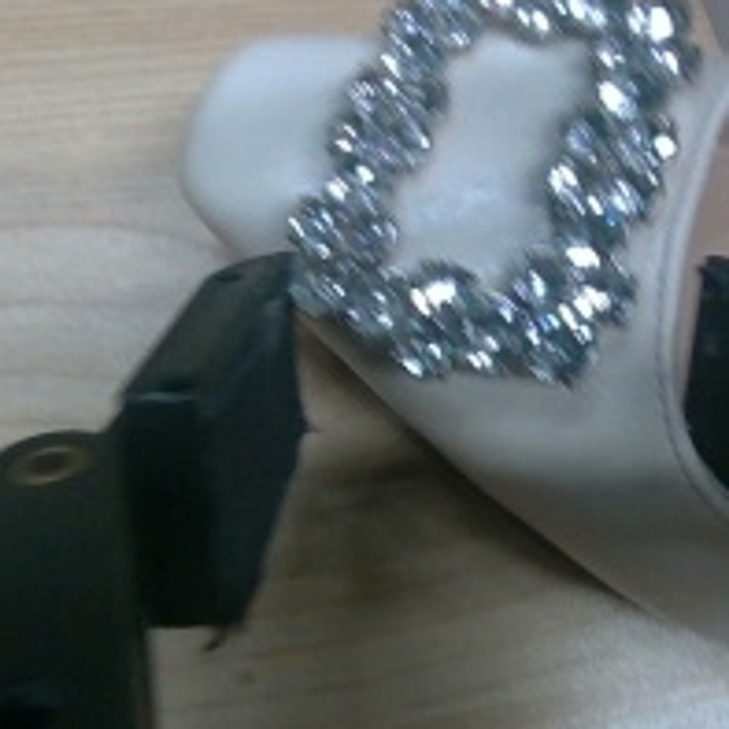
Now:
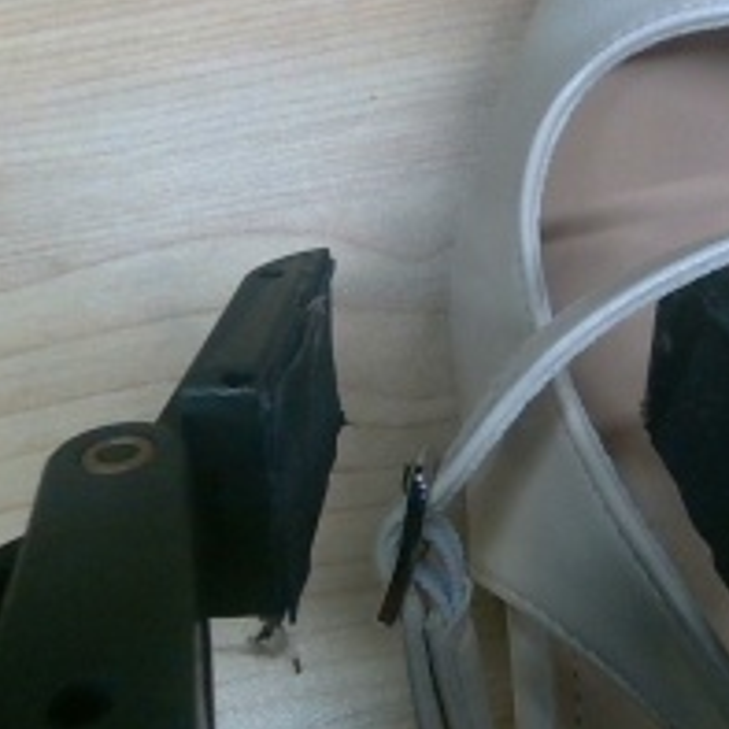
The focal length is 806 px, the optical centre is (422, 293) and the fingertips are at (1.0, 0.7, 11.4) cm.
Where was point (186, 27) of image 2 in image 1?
[47, 14]
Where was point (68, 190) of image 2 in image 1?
out of view
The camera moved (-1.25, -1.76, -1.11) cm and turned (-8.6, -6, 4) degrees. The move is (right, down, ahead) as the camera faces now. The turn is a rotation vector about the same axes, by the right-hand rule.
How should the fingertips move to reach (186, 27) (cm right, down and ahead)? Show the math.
In image 1: (47, 14)
Lens distortion: small
Corrected for the turn = (47, 14) rotated by (8.6, 6, -4) degrees = (103, -88)
Parallax in y = -88 − 27 = -115 px
Pixels from centre = -88 − 293 = -381 px
Depth = (focal length × move down − pixels from centre × move ahead) / parallax = (806 × (-1.76) − (-381) × (-1.11)) / (-115) = (-1418.56 − 422.91) / (-115) = -1841.47 / (-115) = 16.0 cm
Right of the camera = (x − centre x) × depth / focal length = (186 − 422) × 16.0 / 806 = -4.7 cm
Down from the camera = (y − centre y) × depth / focal length = (27 − 293) × 16.0 / 806 = -5.3 cm
Offset = (right, down, depth) − fingertips = (-4.7, -5.3, 16.0) − (1.0, 0.7, 11.4) = (-5.7, -6.0, 4.6) cm
Between the fingers? no
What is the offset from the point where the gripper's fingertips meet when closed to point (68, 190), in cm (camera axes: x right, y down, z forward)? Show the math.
In image 1: out of view, so can't triangulate
Depth by eye ≈ 15.3 cm
Right of the camera = (x − centre x) × depth / focal length = (68 − 422) × 15.3 / 806 = -6.7 cm
Down from the camera = (y − centre y) × depth / focal length = (190 − 293) × 15.3 / 806 = -2.0 cm
Offset = (right, down, depth) − fingertips = (-6.7, -2.0, 15.3) − (1.0, 0.7, 11.4) = (-7.7, -2.7, 3.9) cm
Between the fingers? no
